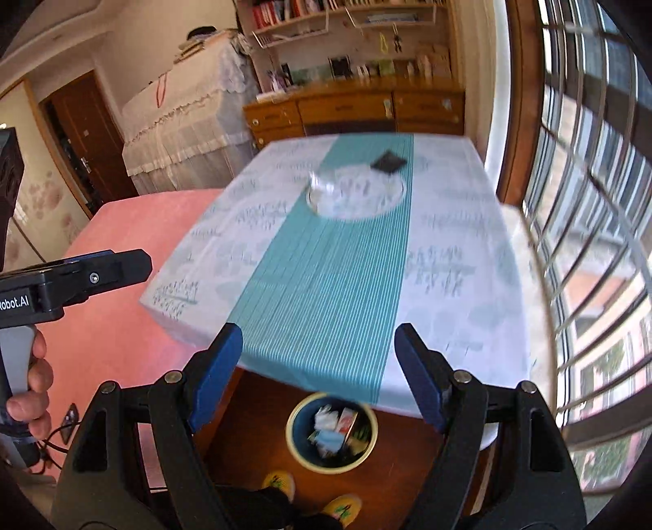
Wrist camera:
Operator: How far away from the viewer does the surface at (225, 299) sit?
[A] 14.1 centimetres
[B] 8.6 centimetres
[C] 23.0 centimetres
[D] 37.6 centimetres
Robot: D
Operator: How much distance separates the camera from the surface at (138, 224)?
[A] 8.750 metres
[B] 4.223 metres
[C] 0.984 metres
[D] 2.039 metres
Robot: C
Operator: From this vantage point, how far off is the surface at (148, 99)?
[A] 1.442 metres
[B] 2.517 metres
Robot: A
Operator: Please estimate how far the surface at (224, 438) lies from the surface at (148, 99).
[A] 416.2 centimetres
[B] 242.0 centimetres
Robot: B
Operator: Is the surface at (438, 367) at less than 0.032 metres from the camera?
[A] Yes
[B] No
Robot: B
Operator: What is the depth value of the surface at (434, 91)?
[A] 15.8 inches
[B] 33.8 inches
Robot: B
